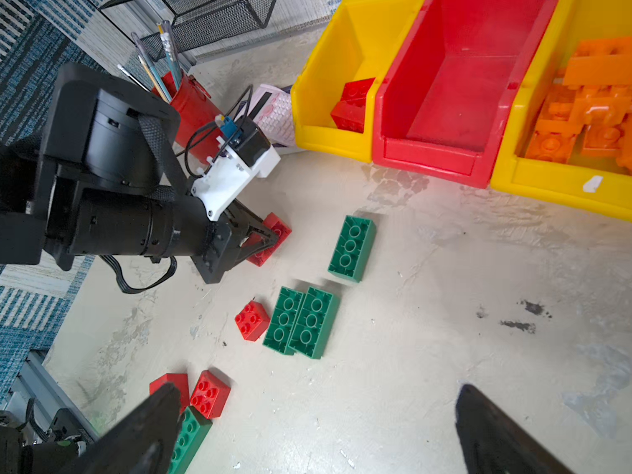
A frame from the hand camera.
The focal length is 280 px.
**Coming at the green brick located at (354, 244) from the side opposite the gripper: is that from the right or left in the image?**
right

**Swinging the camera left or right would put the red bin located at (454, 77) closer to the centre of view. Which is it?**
right

